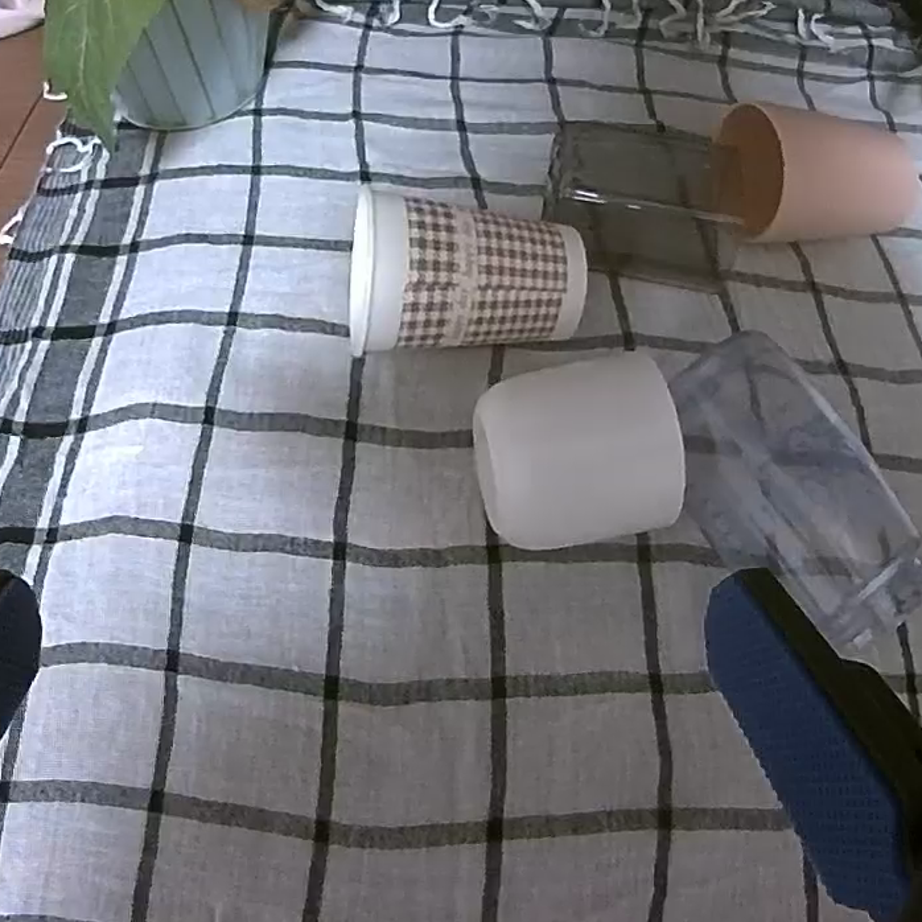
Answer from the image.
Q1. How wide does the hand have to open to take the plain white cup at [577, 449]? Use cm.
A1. 7.1 centimetres

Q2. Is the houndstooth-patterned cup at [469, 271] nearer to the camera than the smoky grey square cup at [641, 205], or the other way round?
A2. the houndstooth-patterned cup

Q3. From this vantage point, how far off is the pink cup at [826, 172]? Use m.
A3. 0.350 metres

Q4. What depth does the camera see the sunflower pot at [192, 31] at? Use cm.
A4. 39.9 centimetres

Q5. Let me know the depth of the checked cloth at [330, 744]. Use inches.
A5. 10.2 inches

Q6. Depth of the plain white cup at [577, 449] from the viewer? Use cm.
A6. 26.4 centimetres

